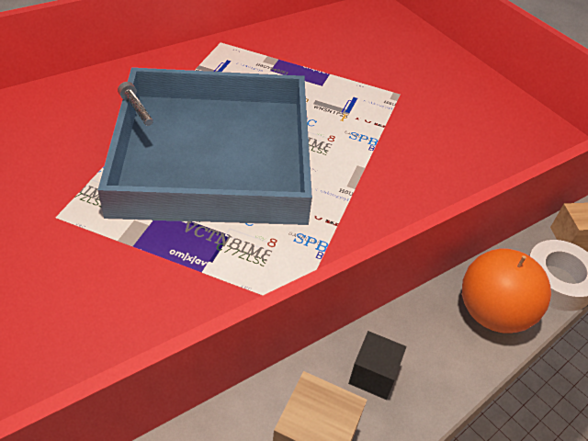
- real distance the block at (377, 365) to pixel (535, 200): 8.0 in
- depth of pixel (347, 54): 26.9 in
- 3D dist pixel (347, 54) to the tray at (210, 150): 8.9 in
